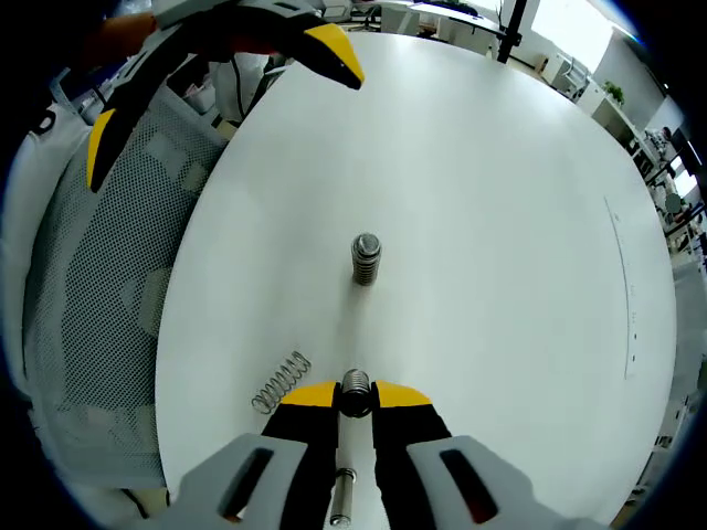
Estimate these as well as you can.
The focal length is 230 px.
how far away is pixel x=243, y=293 from the camera in this shot
Options: 36 cm | 17 cm
Answer: 17 cm
Give the depth of pixel x=210, y=247 relative to the camera.
Options: 18 cm | 25 cm
Answer: 18 cm
Of pixel x=268, y=113 and pixel x=233, y=193, which has the smaller depth?
Options: pixel x=268, y=113 | pixel x=233, y=193
Answer: pixel x=233, y=193
